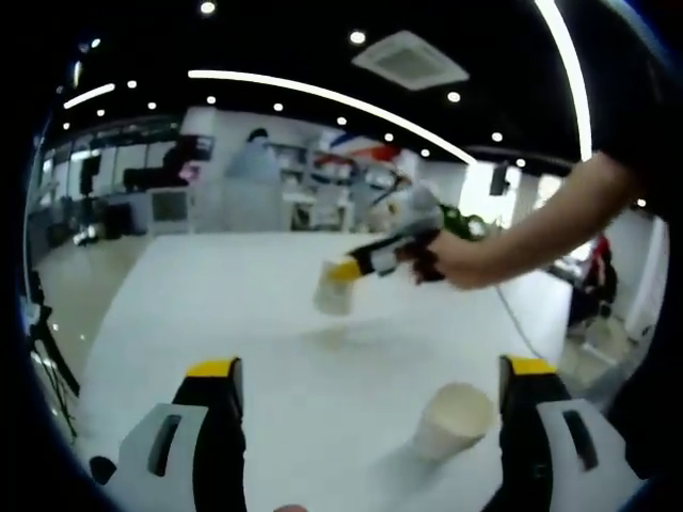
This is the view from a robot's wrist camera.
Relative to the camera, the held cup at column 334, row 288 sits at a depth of 332 mm.
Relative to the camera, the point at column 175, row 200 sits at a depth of 1239 mm.
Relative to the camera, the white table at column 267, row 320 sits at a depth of 414 mm.
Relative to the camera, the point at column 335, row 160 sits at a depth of 5067 mm.
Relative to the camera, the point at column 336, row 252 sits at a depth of 936 mm.
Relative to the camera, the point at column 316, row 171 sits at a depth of 4865 mm.
